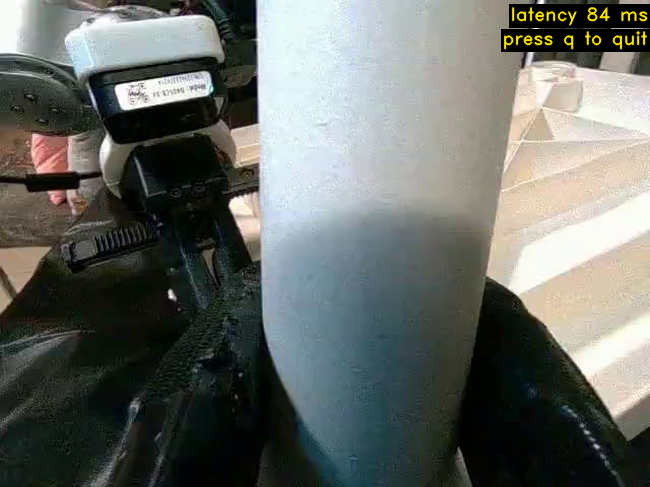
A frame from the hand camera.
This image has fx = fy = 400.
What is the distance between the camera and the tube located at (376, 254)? about 59 millimeters
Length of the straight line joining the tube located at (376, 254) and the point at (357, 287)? about 6 millimeters
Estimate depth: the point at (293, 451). about 76 millimeters
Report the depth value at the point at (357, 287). about 61 millimeters
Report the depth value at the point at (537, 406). about 62 millimeters
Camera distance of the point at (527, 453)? about 63 millimeters
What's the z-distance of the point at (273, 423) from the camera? about 77 millimeters
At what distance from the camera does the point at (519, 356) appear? about 68 millimeters
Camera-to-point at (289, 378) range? about 71 millimeters
